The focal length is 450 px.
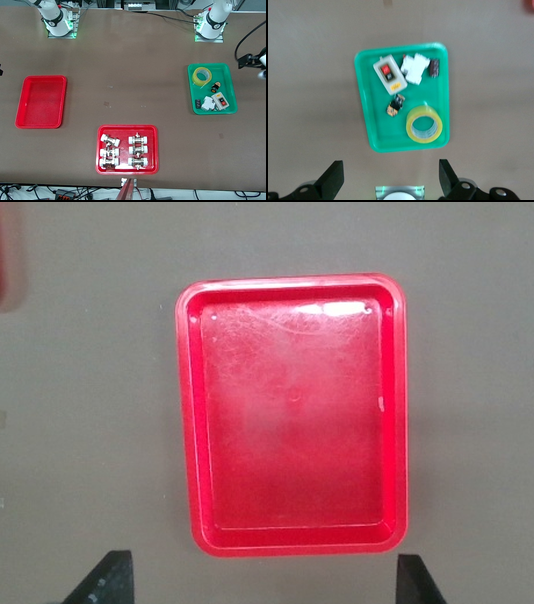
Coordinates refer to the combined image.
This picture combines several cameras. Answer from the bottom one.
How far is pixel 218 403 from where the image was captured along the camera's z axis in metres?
0.56

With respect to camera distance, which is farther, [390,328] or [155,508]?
[155,508]

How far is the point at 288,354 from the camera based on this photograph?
21.58 inches

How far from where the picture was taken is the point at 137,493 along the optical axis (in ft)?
1.94

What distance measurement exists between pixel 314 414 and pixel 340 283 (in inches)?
6.31

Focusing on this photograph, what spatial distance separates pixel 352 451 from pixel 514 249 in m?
0.31

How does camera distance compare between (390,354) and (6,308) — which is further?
(6,308)

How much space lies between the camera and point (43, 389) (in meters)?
0.58

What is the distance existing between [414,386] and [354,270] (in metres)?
0.16

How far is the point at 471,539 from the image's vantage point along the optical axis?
0.56 metres

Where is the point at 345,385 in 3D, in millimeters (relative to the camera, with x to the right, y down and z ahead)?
(96, -21, 547)

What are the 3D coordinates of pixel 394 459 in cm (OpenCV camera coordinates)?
(15.5, 6.8, 53.7)

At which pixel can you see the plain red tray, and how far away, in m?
(188, 421), 0.541 m

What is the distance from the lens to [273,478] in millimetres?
570

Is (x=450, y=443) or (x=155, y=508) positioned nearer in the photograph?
(x=450, y=443)

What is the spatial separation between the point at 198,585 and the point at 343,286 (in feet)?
1.39

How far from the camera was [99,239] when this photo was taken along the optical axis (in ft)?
1.81

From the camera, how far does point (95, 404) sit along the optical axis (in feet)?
1.90
